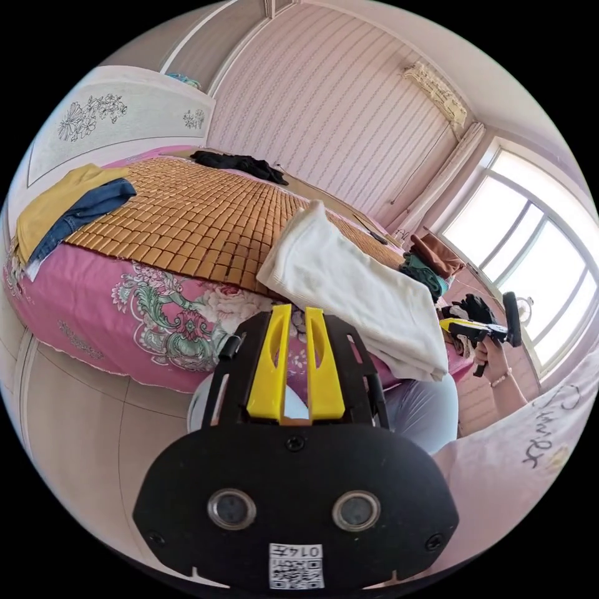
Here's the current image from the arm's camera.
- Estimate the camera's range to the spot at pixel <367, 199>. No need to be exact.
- approx. 2.0 metres
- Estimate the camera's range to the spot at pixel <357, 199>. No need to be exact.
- approx. 2.1 metres
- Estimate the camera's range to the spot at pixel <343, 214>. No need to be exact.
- approx. 1.3 metres
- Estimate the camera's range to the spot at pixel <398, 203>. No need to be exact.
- approx. 2.1 metres
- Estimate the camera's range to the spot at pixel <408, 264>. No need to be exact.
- approx. 0.8 metres
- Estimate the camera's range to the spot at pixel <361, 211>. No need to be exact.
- approx. 2.2 metres
